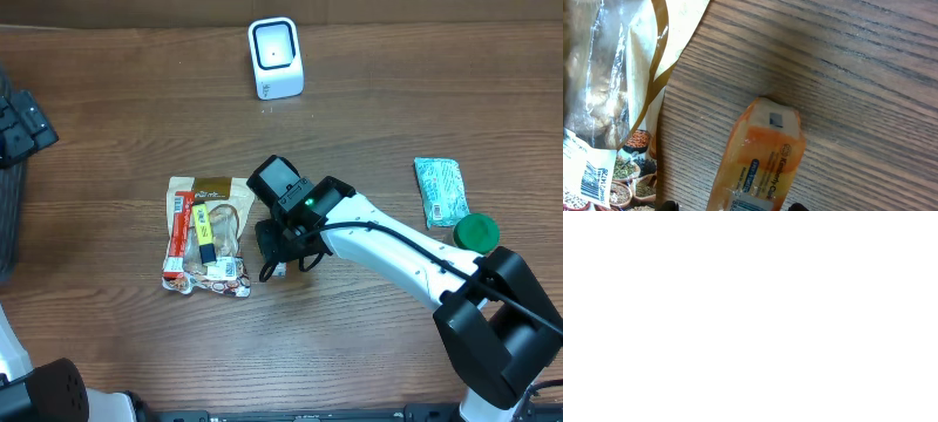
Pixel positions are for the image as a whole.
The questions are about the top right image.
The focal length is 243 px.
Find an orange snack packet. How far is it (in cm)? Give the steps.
Position in the image: (757, 179)
Edge pixels: (717, 174), (784, 199)
Size in the image = √((784 - 717)² + (199 - 174)²) = 72 px
Physical size ≈ 2.7 cm
Depth = focal length × physical size / size in the image = 243 × 2.7 / 72 = 9.1 cm
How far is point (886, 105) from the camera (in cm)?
11.8
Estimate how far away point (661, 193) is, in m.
0.16
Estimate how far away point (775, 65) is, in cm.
12.5
